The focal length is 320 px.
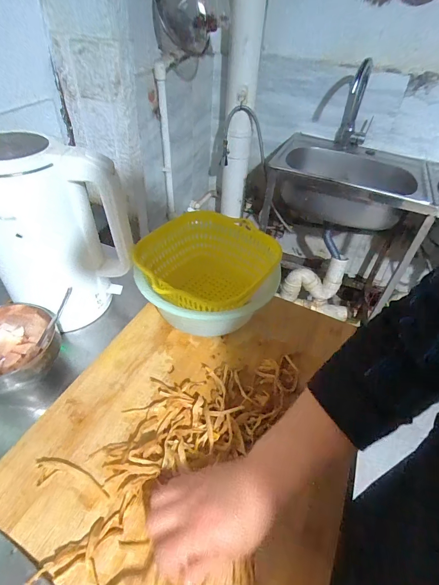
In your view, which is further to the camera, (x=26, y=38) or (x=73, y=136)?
(x=73, y=136)

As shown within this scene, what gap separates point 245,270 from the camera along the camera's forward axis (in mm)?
555

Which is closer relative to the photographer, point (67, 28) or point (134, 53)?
point (67, 28)

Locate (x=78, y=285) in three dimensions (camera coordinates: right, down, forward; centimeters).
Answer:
(-22.0, -1.0, 50.2)

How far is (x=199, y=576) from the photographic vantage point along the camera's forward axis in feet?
0.95

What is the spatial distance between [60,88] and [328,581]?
90.3 centimetres

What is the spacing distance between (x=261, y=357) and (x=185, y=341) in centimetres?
11.7

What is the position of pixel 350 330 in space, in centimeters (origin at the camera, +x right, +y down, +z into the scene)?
(21.8, 6.4, 53.4)

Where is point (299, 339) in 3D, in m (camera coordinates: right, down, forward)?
(0.128, 0.076, 0.517)

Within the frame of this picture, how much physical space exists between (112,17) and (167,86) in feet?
1.49

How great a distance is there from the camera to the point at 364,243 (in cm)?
152.6

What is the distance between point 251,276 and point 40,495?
0.40 meters

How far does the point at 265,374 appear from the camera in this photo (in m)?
0.45

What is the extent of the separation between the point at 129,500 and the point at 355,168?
1317 mm

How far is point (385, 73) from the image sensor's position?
1.12 meters

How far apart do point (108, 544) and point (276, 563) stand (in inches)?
6.55

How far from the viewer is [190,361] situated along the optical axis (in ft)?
1.56

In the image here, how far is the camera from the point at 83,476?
1.179ft

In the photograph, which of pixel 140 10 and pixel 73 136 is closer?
pixel 73 136

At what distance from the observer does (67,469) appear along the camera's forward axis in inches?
14.22

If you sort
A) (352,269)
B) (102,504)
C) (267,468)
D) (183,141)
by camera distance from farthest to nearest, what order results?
(352,269), (183,141), (102,504), (267,468)

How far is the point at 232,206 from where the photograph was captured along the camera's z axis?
5.065 ft

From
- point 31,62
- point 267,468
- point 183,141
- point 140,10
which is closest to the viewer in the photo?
point 267,468
